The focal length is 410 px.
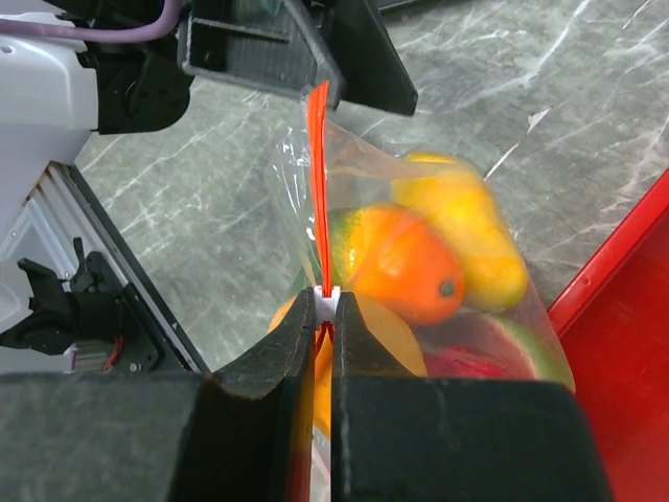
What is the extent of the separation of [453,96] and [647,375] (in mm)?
282

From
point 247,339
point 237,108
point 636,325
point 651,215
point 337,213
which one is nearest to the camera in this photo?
point 337,213

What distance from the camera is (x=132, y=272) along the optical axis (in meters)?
0.546

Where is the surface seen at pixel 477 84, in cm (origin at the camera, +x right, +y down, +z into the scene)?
(12.6, -15.4, 38.3)

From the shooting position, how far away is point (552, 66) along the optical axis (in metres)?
0.357

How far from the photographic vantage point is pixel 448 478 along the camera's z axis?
0.095 ft

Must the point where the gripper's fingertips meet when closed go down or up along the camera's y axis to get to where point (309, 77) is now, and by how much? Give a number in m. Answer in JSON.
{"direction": "up", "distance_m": 0.092}

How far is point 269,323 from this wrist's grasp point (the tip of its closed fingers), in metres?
0.311

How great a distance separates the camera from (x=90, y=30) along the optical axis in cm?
24.1

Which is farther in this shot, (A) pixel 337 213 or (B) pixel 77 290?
(B) pixel 77 290

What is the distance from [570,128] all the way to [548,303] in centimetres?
15.0

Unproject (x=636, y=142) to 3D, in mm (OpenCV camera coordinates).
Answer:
(234, -84, 323)

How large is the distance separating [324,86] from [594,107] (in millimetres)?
287

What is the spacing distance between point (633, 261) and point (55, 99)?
420 millimetres

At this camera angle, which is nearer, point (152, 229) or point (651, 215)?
point (651, 215)

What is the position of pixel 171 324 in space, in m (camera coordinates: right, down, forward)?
(-0.211, 0.094, 0.506)

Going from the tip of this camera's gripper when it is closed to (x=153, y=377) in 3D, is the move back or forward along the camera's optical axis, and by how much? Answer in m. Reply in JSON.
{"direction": "back", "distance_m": 0.115}

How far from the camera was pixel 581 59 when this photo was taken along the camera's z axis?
34.8cm

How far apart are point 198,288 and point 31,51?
0.303m

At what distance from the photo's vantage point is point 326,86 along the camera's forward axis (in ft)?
0.530

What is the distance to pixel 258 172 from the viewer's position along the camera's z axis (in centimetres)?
47.7

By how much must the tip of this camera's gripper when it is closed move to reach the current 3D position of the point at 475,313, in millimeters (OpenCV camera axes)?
(71, 13, 54)

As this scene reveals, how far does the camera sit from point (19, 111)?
0.820ft

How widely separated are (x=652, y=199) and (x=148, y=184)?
55.0cm

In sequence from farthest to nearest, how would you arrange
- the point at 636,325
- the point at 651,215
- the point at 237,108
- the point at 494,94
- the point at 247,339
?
the point at 237,108 > the point at 247,339 > the point at 494,94 > the point at 636,325 > the point at 651,215

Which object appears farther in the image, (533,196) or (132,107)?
(533,196)

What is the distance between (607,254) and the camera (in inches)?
10.04
